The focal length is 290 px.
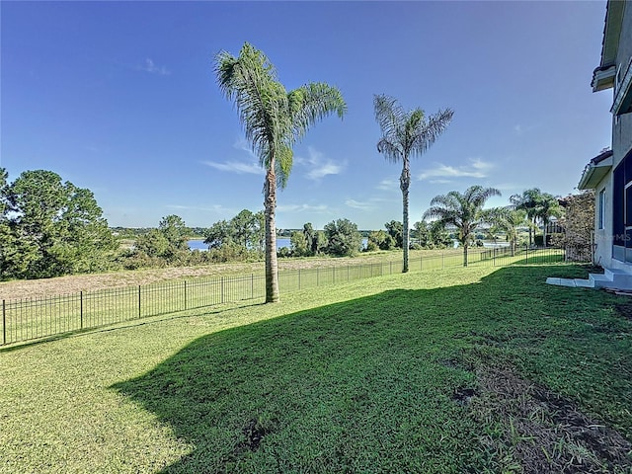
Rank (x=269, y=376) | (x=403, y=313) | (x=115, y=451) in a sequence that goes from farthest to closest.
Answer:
1. (x=403, y=313)
2. (x=269, y=376)
3. (x=115, y=451)

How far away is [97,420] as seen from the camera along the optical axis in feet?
10.6

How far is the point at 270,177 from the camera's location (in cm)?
989

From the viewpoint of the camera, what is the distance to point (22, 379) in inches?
184

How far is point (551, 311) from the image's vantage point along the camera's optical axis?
18.1 ft

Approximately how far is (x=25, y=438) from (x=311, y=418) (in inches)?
116

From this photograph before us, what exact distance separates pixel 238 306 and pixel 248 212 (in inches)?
1703

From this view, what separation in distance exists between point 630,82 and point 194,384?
312 inches

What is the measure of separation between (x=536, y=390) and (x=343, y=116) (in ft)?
33.8

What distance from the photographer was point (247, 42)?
29.6ft

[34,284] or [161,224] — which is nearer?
[34,284]

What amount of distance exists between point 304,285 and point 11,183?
2724 centimetres

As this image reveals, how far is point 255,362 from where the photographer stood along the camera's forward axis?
14.8 feet

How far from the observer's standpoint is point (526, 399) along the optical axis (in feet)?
8.98

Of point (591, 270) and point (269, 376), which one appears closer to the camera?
point (269, 376)

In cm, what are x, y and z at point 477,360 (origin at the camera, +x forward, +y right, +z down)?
(361, 200, 153)

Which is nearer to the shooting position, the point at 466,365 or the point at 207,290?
the point at 466,365

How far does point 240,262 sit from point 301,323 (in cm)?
3047

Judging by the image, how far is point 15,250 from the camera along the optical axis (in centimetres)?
2383

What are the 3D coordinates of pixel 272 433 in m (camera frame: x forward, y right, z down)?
(2.73, -0.41, 1.83)

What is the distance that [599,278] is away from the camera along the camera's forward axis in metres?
7.25

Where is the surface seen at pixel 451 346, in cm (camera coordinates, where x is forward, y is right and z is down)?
(420, 195, 157)

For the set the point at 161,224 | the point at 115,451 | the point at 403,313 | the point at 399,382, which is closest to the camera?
the point at 115,451
